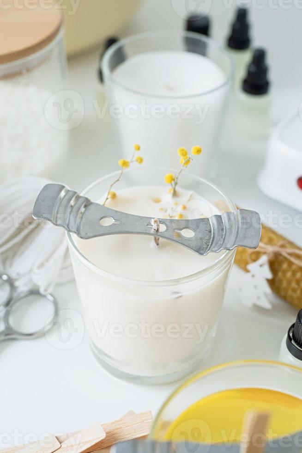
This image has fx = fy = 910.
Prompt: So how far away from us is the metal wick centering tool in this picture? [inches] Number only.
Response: 16.1

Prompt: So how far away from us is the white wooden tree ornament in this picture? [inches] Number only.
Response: 18.7

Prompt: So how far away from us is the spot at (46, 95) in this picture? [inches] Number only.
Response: 21.4

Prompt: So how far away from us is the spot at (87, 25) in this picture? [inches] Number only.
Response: 23.8

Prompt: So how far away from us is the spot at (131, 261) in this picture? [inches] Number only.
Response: 16.0

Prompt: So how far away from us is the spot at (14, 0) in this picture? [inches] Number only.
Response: 20.8

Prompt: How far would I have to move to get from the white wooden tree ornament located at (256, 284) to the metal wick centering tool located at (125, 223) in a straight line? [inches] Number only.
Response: 3.9

